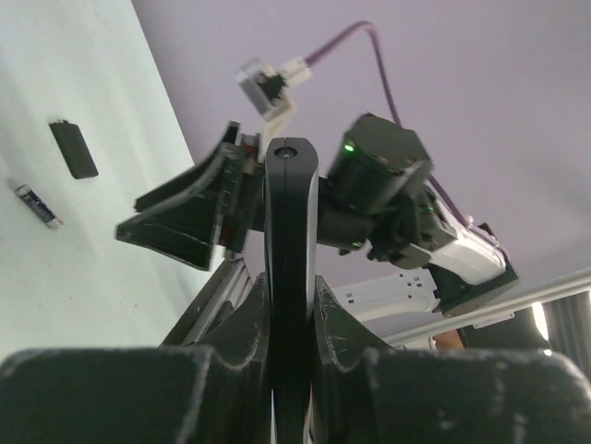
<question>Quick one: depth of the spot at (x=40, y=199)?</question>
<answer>29.7 centimetres</answer>
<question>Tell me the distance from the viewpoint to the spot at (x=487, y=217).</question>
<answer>82.0 centimetres</answer>
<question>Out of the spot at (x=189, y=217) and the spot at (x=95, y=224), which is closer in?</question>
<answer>the spot at (x=189, y=217)</answer>
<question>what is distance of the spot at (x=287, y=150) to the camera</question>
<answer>9.0 centimetres</answer>
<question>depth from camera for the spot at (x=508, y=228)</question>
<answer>82.5 centimetres</answer>
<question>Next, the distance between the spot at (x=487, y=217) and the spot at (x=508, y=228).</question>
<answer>5.8 centimetres</answer>
